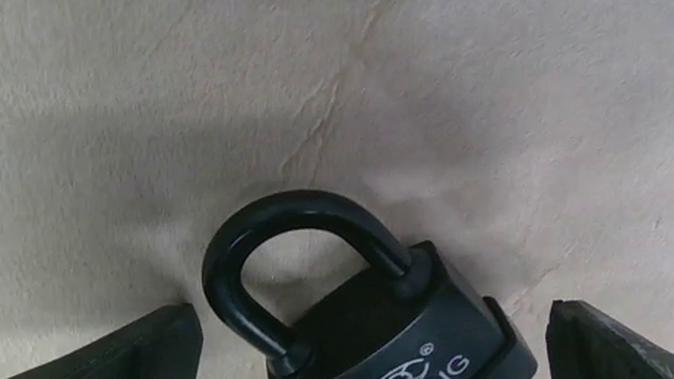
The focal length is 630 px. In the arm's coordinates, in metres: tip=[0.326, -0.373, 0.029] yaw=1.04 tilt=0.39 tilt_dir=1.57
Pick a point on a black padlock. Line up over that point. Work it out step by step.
Black padlock: pixel (394, 349)
Spot straight below the gripper: (375, 314)
Gap right in the picture ~ 0.002 m
Gap up in the picture ~ -0.003 m
Picture right, in the arm's axes = (cos(yaw), sin(yaw)) = (cos(1.04), sin(1.04)) = (0.506, 0.862)
Picture up, in the arm's axes = (-sin(yaw), cos(yaw)) = (-0.862, 0.506)
Move = gap right * picture right + gap up * picture up = 0.002 * (0.506, 0.862) + (-0.003) * (-0.862, 0.506) = (0.004, 0.000) m
Goal = tip + move = (0.326, -0.373) + (0.004, 0.000) = (0.330, -0.373) m
Distance to move = sqrt(0.004**2 + 0.000**2) = 0.004 m
Lined up to begin with (within 0.02 m)? 0.004 < 0.02, so yes
